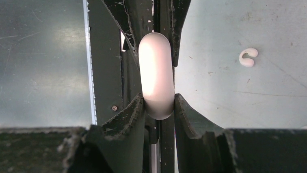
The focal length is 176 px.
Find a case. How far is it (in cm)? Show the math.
Position in the image: (156, 75)
Endpoints: (152, 32), (160, 120)
Size in the image = √((160 − 152)² + (120 − 32)²) = 88 px
True size ≈ 6.4 cm
Distance from the camera = focal length × true size / size in the image = 176 × 6.4 / 88 = 12.8 cm
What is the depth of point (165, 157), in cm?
33.1
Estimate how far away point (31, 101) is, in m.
0.372
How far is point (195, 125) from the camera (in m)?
0.080
